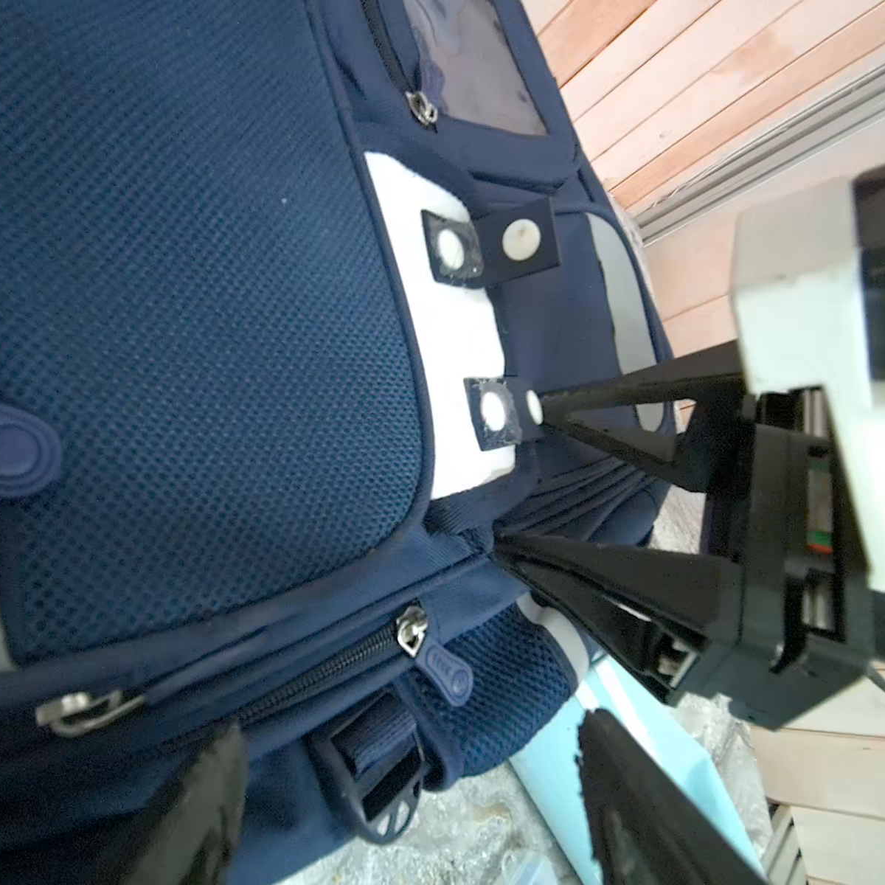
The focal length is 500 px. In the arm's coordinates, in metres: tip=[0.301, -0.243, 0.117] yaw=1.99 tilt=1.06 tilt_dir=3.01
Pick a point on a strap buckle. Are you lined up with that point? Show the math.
Strap buckle: pixel (377, 773)
Where the gripper would land if lowered vertically: (299, 725)
Error right in the picture: about 0.025 m
Error up in the picture: about -0.012 m
Picture right, in the arm's axes = (cos(yaw), sin(yaw)) = (cos(1.99), sin(1.99)) = (-0.407, 0.913)
Picture up, in the arm's axes = (-sin(yaw), cos(yaw)) = (-0.913, -0.407)
Move = error right * picture right + error up * picture up = 0.025 * (-0.407, 0.913) + (-0.012) * (-0.913, -0.407) = (0.001, 0.028) m
Goal = tip + move = (0.301, -0.243) + (0.001, 0.028) = (0.302, -0.215) m
Length of the move = sqrt(0.001^2 + 0.028^2) = 0.028 m
Lined up (within 0.02 m)? 0.028 >= 0.02, so no
